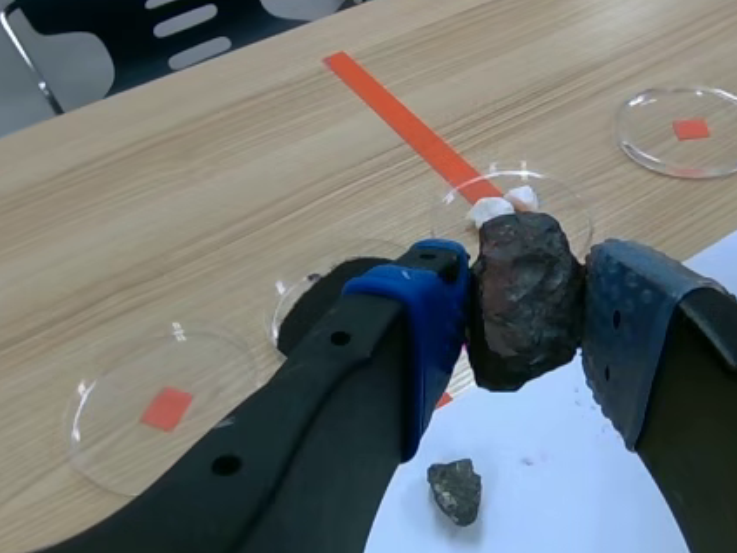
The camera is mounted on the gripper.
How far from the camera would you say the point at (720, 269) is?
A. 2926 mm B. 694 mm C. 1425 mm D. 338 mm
D.
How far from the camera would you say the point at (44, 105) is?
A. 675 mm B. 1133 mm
B.
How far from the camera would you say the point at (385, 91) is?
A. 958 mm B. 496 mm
B.
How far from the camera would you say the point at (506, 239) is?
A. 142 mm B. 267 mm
A.
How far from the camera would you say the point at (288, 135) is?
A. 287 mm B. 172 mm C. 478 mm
C.
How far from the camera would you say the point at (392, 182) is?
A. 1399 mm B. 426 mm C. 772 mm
B.
